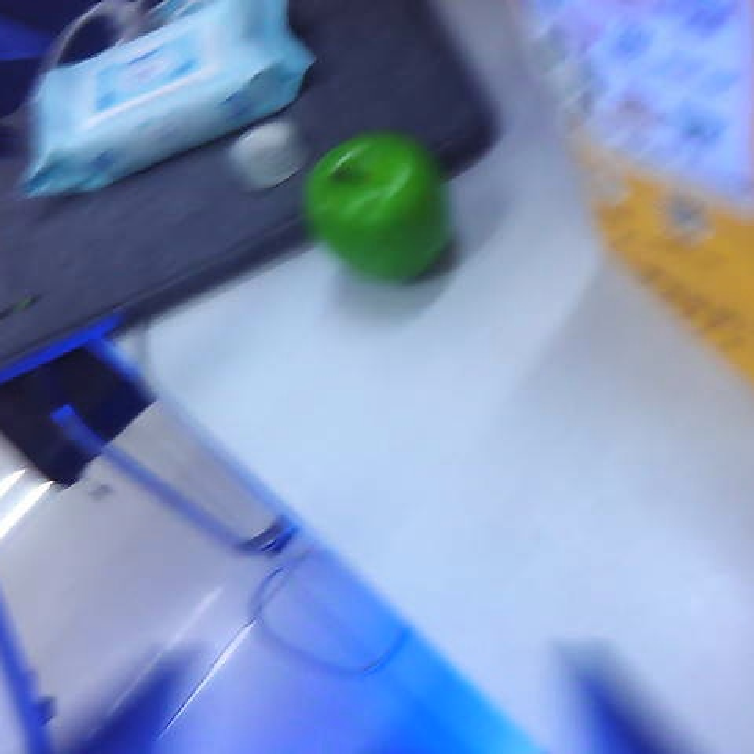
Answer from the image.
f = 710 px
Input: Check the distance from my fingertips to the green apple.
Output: 313 millimetres from the fingertips.
